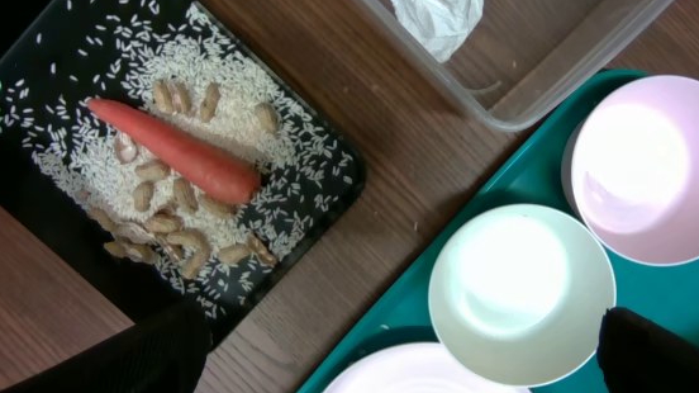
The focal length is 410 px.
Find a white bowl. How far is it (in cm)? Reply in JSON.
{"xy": [523, 277], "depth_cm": 29.6}
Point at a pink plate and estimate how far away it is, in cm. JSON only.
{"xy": [410, 374], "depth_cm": 30.6}
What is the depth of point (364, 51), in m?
0.298
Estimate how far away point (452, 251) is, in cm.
27.6
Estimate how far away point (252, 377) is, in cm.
31.5
